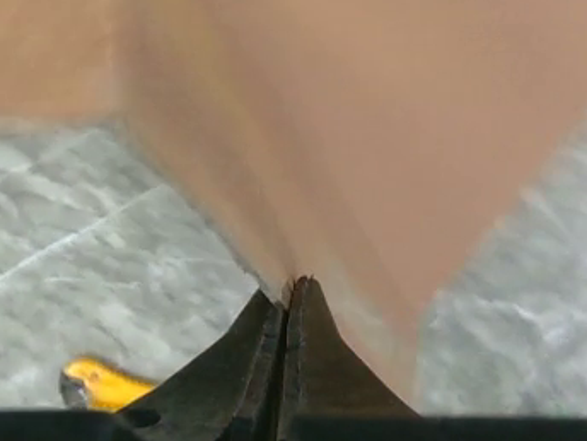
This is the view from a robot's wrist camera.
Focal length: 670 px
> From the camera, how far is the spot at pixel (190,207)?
345 mm
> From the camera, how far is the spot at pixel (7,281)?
331 mm
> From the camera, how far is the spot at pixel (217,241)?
356 mm
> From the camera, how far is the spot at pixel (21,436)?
34 mm
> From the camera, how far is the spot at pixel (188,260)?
354 mm
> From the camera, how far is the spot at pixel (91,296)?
345 mm
